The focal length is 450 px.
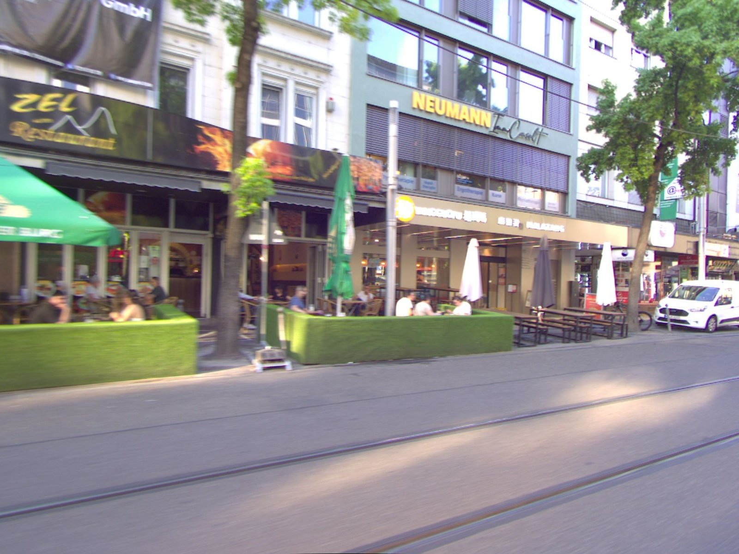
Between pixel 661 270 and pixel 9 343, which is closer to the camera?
pixel 9 343

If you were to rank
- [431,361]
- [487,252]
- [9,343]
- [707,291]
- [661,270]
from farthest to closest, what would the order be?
[661,270], [487,252], [707,291], [431,361], [9,343]

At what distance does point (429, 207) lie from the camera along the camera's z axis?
13.3 metres

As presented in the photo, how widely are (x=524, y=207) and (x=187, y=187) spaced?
1096 cm

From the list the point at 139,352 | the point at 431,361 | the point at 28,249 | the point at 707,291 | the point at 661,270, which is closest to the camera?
the point at 139,352

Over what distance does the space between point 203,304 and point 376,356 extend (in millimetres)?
6244

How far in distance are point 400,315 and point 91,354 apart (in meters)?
5.49

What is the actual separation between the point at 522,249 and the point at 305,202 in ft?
37.6

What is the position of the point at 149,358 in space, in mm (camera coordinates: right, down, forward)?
(-3361, 1201, 6797)

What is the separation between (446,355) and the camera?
961 centimetres

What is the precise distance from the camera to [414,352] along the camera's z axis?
950cm

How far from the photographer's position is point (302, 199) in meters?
11.2

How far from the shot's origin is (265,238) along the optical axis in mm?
8487

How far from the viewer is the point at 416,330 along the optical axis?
9.52m

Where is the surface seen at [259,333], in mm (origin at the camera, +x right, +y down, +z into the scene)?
(-2043, 1006, 8355)

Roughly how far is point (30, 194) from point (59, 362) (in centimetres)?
228

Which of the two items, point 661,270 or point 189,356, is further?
point 661,270

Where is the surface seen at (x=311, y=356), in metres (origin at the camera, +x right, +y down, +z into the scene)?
(-1.06, 1.39, 8.24)

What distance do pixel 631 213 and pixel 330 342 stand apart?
21.5 metres

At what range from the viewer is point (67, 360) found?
618 cm

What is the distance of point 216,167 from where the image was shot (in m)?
10.3

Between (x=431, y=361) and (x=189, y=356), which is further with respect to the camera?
(x=431, y=361)

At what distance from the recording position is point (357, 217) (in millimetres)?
13995
